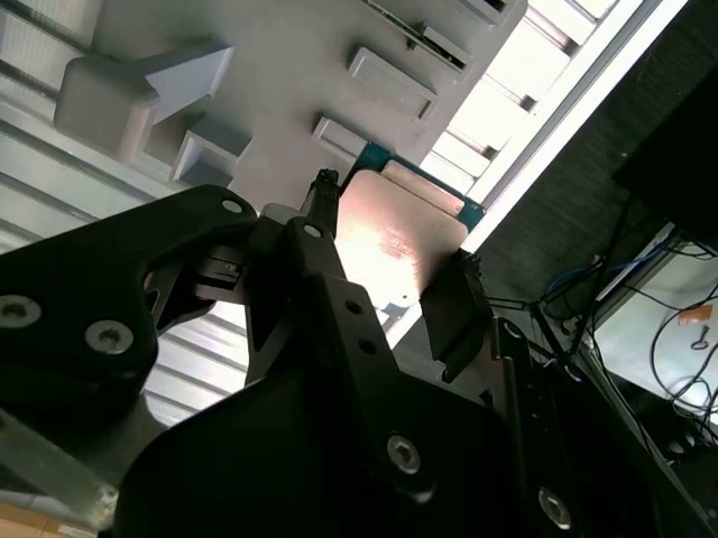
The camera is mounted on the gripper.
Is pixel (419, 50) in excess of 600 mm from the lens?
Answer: nope
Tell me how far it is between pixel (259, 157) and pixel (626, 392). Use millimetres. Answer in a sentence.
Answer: I'd say 1656 mm.
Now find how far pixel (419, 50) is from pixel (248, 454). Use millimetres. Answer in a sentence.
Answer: I'd say 250 mm.
